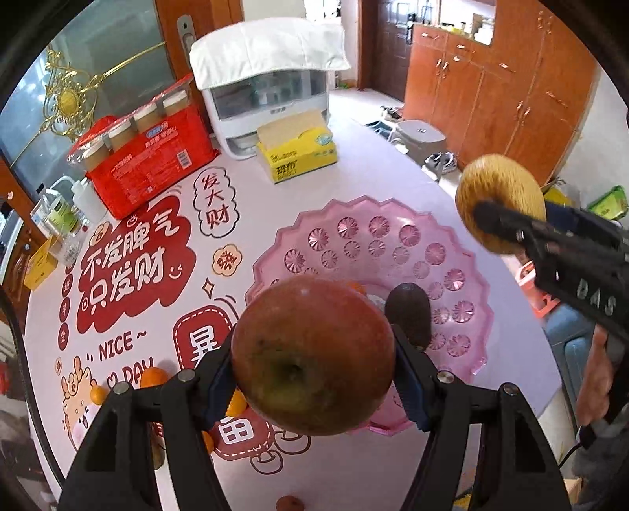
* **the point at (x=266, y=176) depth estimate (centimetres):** 45
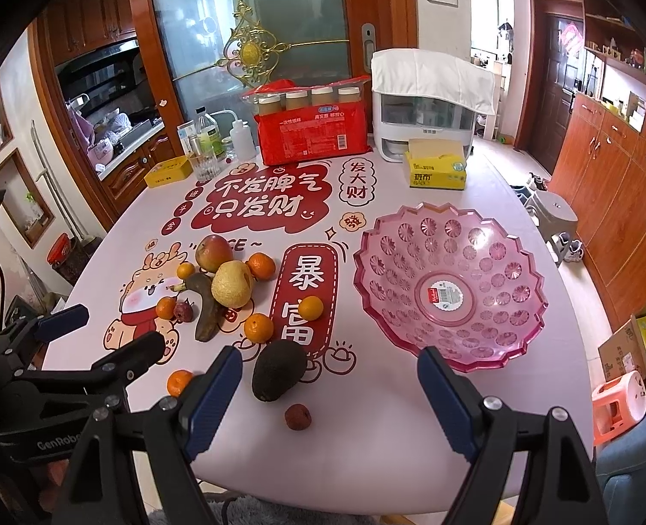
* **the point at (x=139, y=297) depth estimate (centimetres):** 43
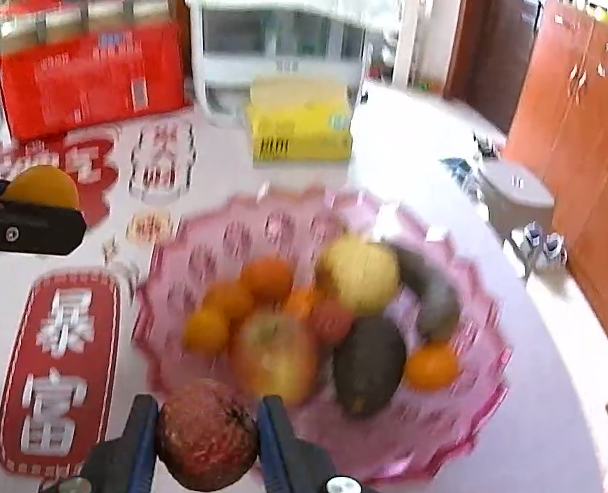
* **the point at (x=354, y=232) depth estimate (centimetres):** 40
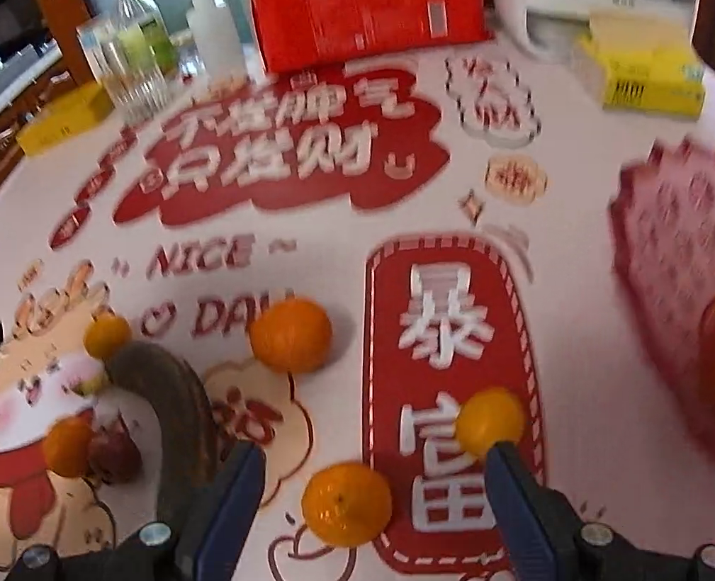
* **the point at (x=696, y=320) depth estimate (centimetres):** 22
